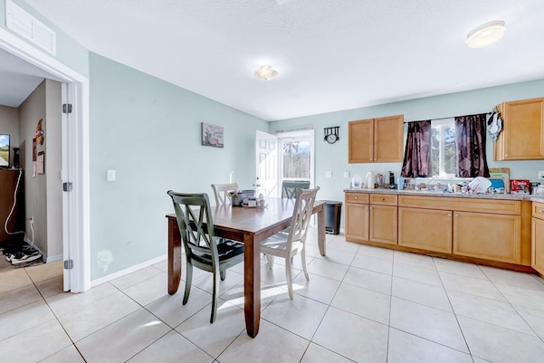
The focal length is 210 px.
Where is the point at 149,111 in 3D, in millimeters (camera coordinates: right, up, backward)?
(-1564, 891, -2640)

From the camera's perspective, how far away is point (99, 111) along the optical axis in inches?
85.0

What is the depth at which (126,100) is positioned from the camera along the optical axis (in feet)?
7.87

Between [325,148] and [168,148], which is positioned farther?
[325,148]

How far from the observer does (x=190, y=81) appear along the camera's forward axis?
287 centimetres

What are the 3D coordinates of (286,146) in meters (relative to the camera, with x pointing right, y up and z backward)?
(0.36, 0.89, -5.34)

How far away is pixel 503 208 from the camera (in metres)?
2.62

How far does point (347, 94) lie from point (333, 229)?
7.78 feet

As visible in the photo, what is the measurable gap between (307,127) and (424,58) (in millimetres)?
2418

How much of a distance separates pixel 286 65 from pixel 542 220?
3187 millimetres

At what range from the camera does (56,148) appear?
272cm

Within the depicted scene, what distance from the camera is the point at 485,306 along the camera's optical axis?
1932 millimetres

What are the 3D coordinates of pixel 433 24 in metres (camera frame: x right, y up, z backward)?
(1.35, 1.32, -1.81)

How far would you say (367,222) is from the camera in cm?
340

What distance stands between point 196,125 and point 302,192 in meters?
2.25

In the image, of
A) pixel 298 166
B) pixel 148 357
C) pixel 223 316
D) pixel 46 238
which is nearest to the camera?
pixel 148 357

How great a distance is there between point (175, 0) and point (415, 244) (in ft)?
12.7

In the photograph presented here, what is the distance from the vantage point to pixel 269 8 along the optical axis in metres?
1.60

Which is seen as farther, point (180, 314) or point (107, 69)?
point (107, 69)

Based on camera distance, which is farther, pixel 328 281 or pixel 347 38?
pixel 328 281

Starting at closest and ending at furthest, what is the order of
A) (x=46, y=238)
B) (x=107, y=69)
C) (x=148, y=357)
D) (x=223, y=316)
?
1. (x=148, y=357)
2. (x=223, y=316)
3. (x=107, y=69)
4. (x=46, y=238)

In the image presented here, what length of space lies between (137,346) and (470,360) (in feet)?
7.06

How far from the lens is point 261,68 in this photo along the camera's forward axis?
2.45 meters
